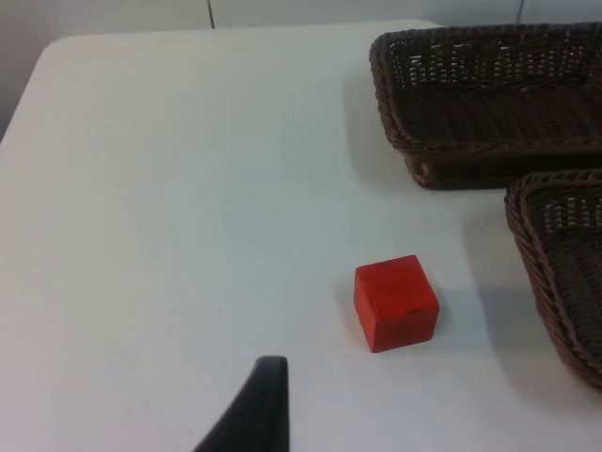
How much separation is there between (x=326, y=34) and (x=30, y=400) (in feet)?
1.769

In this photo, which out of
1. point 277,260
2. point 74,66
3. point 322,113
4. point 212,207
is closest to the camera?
point 277,260

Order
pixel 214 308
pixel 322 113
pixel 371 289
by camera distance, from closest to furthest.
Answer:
pixel 371 289
pixel 214 308
pixel 322 113

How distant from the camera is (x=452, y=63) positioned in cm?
61.1

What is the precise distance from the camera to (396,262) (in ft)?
1.434

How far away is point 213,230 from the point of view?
52.4cm

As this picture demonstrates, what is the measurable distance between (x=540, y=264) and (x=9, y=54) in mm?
708

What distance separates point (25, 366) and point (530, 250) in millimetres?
385

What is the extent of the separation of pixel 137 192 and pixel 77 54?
10.68 inches

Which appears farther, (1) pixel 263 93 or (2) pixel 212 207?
(1) pixel 263 93

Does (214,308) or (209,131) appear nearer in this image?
(214,308)

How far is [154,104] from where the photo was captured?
649mm

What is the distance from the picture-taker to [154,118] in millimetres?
632

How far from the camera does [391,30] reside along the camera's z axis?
736 millimetres

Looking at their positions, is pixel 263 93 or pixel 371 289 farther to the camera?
pixel 263 93

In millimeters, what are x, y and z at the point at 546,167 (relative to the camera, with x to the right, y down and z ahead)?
(211, -61, 507)

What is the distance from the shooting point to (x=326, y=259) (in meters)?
0.499

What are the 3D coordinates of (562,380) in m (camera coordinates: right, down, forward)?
(0.046, 0.026, 0.105)

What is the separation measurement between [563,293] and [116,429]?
349 millimetres

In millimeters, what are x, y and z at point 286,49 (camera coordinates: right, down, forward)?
(-22, -231, 715)

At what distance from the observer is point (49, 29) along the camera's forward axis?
743mm

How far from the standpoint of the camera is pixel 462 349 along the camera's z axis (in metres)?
0.440

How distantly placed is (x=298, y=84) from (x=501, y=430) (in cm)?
60.3
